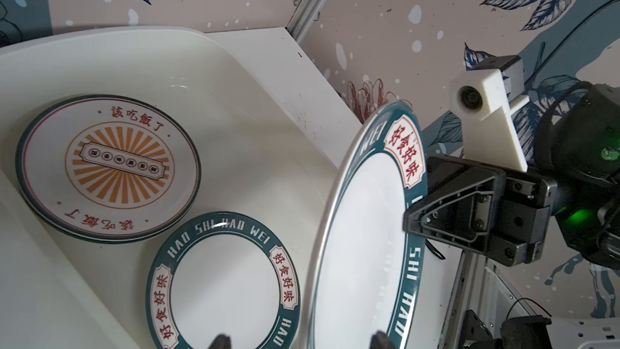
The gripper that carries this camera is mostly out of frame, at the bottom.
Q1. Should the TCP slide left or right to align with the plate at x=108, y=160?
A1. left

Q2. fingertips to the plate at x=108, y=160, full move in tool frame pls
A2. left by 22.4 cm, down by 5.1 cm, forward by 25.3 cm

